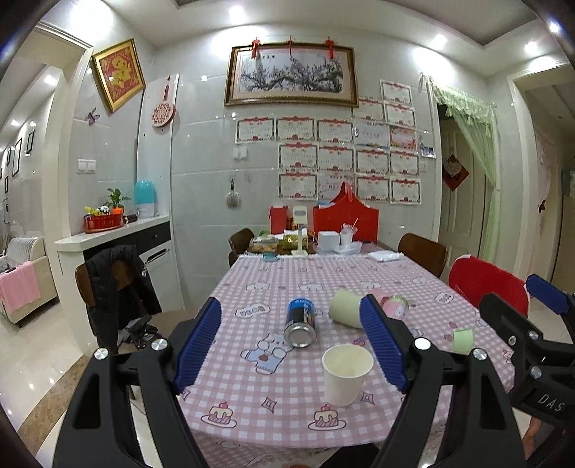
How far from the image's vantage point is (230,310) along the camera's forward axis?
1.901ft

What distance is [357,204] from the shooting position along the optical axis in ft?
4.352

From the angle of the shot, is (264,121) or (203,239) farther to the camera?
(203,239)

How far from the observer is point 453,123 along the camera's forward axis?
1.784 m

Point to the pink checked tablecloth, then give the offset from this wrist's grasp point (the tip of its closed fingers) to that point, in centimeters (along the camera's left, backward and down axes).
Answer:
(273, 403), offset (2.5, -15.4, 22.5)

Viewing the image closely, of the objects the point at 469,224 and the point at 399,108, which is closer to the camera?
the point at 399,108

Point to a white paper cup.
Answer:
(346,374)

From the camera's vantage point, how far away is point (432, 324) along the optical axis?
0.465 meters

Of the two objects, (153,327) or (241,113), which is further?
(241,113)

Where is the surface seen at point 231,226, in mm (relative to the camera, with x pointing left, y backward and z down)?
(426, -1587, -105)

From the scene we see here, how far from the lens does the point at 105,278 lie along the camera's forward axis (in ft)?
2.423

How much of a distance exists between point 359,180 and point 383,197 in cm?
22.5

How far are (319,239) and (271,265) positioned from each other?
365 millimetres

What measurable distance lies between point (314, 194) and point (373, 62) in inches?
50.19

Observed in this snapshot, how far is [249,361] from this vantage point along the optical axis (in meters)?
0.385

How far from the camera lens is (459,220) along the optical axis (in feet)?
6.508

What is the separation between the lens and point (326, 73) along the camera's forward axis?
1314 millimetres

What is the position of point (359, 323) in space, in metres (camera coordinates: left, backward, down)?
(-0.159, -0.466, 0.188)

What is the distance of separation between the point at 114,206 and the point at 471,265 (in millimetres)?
2060
